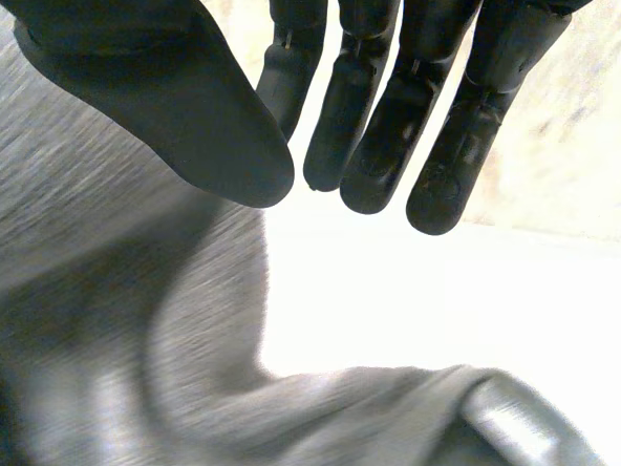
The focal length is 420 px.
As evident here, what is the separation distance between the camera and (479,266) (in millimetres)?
498

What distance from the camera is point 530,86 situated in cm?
53.9

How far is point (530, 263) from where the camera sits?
19.36 inches

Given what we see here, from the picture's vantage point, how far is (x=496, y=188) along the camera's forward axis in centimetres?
60.1

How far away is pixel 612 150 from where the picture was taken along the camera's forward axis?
0.509 metres

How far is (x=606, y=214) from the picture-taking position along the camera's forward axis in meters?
0.533

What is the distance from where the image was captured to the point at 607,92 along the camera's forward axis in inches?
19.50

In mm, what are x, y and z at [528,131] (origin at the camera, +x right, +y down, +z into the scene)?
(294, -137, 555)

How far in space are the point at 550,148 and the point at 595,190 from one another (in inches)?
3.03

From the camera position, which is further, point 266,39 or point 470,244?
point 266,39

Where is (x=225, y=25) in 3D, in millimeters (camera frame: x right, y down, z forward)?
(-168, -406, 796)

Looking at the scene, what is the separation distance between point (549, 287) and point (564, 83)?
0.265 meters

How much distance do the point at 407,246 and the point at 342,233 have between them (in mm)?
96

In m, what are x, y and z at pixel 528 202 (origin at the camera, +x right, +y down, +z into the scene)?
(0.306, -0.044, 0.581)

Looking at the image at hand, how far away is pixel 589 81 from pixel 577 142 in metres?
0.074

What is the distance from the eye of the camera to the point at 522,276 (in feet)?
1.538

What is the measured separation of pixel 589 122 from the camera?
514mm

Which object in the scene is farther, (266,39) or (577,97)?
(266,39)

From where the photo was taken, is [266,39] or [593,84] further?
[266,39]

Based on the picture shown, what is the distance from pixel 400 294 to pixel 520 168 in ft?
0.894

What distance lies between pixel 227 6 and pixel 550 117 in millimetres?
604
